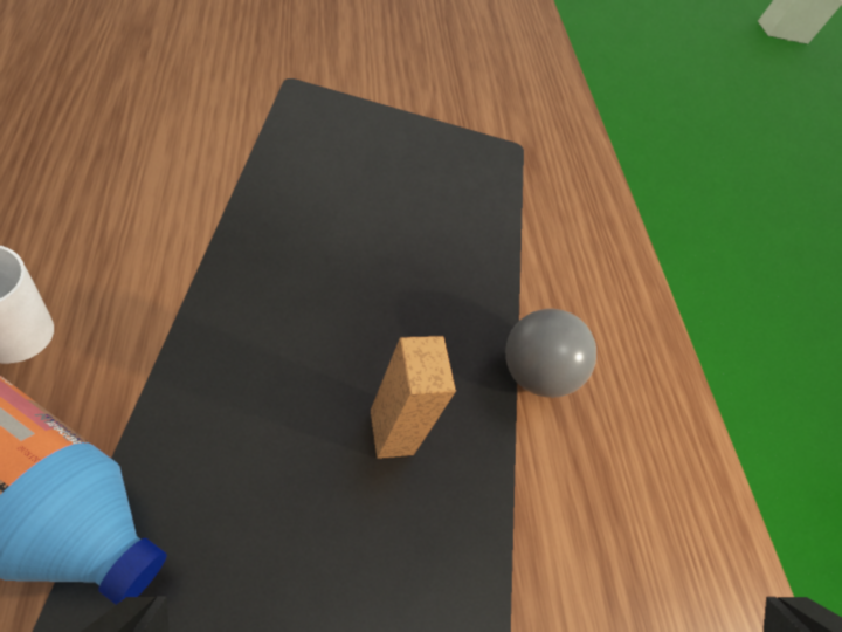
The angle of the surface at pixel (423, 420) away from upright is 0 deg.
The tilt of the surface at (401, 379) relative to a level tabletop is 89 deg.
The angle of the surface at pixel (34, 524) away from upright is 54 deg.
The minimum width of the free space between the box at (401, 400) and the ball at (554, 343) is 3.1 inches.
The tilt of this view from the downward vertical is 36 deg.
